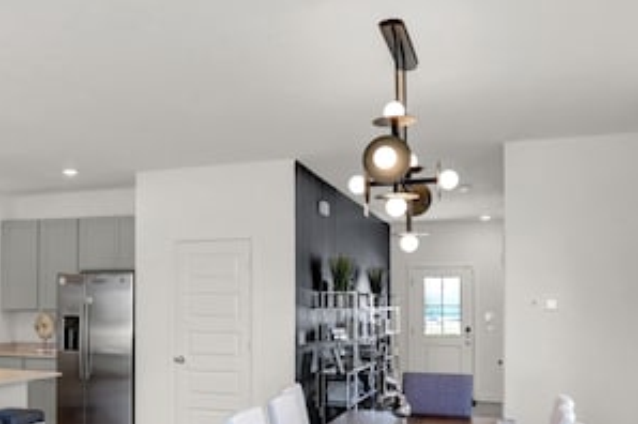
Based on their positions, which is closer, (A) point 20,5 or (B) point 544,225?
(A) point 20,5

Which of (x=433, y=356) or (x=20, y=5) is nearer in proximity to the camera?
(x=20, y=5)

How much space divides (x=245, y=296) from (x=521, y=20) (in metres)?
3.56

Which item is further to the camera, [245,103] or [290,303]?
[290,303]

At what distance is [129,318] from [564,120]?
400 centimetres

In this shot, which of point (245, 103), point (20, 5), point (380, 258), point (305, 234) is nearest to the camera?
point (20, 5)

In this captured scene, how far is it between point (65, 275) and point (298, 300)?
2467 millimetres

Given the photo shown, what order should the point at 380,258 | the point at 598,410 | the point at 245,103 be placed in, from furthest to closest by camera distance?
the point at 380,258
the point at 598,410
the point at 245,103

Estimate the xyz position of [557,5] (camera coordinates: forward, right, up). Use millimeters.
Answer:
(3390, 979, 853)

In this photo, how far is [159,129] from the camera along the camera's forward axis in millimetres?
5217

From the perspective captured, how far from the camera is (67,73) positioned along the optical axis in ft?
12.9

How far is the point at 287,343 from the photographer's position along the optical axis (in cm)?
619

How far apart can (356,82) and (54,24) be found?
5.84ft

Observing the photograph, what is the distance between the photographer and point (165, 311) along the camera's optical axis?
649cm

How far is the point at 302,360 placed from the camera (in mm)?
6401

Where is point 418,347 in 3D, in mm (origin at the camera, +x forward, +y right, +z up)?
(11179, 1475, -2091)

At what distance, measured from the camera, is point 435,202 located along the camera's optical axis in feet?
29.0

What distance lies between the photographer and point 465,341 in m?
11.0

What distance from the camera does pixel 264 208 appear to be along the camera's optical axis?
20.9 feet

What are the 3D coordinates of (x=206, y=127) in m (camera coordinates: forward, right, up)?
(5.20, -0.82, 0.60)

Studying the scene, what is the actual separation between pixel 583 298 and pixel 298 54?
3136 mm

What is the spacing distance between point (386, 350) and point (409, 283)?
1468 mm

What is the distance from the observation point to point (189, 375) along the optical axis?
6.36m
